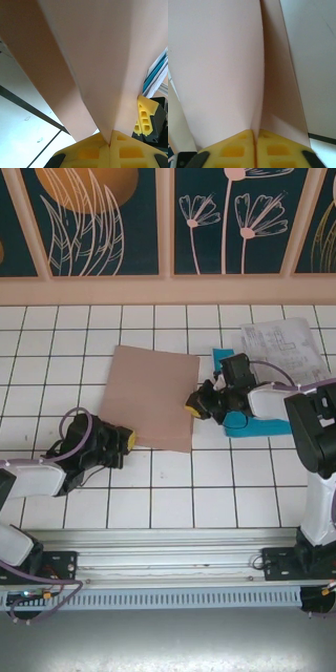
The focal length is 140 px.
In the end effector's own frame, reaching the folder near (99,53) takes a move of one centimetre left, five centimetres up and two centimetres forward.
